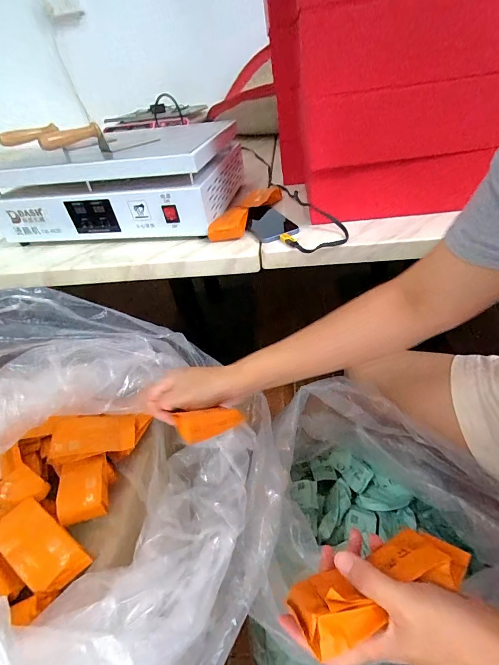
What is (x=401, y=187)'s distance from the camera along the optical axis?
519 mm

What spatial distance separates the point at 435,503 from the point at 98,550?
529 millimetres

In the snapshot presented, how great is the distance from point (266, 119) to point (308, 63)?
2.546ft

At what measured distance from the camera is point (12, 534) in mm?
417

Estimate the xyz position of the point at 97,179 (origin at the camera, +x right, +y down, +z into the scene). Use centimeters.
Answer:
(-25.3, -25.6, 56.1)

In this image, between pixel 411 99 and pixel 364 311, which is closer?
pixel 364 311

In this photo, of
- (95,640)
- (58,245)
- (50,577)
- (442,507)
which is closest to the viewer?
(95,640)

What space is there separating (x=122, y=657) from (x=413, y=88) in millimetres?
715

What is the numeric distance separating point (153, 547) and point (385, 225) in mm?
559

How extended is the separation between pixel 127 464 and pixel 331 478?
0.458 metres

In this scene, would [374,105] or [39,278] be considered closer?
[374,105]

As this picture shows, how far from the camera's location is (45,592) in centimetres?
37.7

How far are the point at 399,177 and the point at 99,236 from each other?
1.747ft

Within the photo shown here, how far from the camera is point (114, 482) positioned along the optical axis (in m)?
0.471

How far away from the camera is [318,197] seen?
542 mm

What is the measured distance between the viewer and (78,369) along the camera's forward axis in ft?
1.586

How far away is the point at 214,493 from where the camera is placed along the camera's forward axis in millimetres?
437

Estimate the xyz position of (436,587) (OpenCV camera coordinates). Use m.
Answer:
(0.134, 0.181, 0.230)

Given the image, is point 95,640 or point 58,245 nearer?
point 95,640

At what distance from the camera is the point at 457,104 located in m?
0.450

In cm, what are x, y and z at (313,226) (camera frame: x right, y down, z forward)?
(11.4, -18.8, 57.7)

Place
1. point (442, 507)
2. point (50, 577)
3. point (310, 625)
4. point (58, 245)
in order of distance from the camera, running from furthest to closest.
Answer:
1. point (58, 245)
2. point (442, 507)
3. point (50, 577)
4. point (310, 625)

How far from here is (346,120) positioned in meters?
0.488
